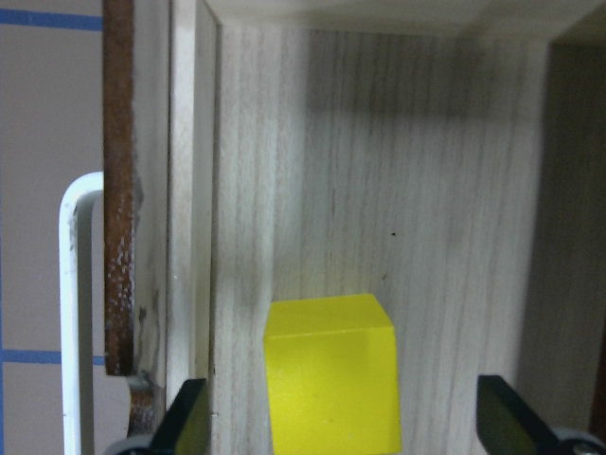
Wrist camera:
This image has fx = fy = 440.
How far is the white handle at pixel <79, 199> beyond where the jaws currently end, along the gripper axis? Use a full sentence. The fingertips would draw level with the white handle at pixel <79, 199> after a forward move of 1.7 cm.
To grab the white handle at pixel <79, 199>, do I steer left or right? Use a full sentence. The white handle at pixel <79, 199> lies to the gripper's left.
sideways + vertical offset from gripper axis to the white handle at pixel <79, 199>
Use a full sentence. In the gripper's frame, pointing the fingers straight at the white handle at pixel <79, 199> calls for a shift of 10.0 cm to the left and 6.7 cm up.
